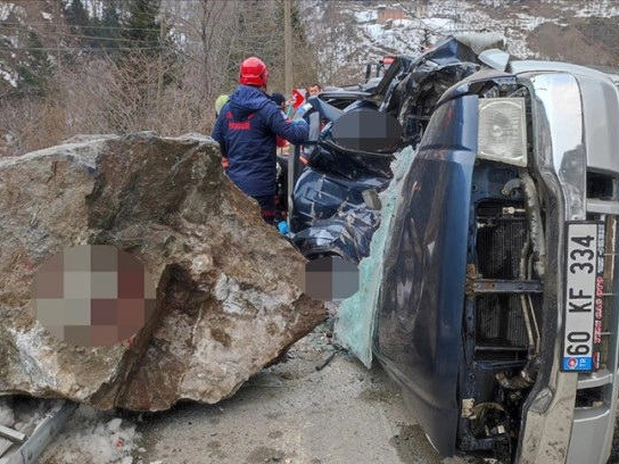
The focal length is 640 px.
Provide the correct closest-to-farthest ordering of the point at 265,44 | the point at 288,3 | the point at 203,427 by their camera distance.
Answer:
the point at 203,427 < the point at 288,3 < the point at 265,44

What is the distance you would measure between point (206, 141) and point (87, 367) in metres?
1.15

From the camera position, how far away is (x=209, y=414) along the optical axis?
120 inches

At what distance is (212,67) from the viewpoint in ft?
85.8

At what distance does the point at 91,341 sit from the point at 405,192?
57.1 inches

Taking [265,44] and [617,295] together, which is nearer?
[617,295]

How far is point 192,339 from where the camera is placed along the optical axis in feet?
10.0

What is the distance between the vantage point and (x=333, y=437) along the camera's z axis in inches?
111

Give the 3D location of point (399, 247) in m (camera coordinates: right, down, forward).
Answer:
(0.36, 0.06, 2.52)

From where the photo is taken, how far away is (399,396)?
311cm

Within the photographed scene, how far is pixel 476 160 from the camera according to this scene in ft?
7.25

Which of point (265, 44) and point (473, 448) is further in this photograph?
point (265, 44)

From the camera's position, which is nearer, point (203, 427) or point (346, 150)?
point (203, 427)

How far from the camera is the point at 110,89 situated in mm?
20926

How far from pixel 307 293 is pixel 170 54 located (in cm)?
2399

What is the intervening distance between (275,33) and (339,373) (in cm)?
2708

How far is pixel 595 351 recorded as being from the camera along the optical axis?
209cm

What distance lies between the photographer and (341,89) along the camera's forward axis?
18.8ft

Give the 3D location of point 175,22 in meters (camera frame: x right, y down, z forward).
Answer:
(-5.66, -8.92, 27.35)

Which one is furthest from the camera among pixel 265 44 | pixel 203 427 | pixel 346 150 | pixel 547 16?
pixel 547 16

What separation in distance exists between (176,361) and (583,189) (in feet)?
6.38

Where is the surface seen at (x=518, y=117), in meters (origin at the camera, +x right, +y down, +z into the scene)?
(0.74, -0.40, 2.20)

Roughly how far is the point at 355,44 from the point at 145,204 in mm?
28199
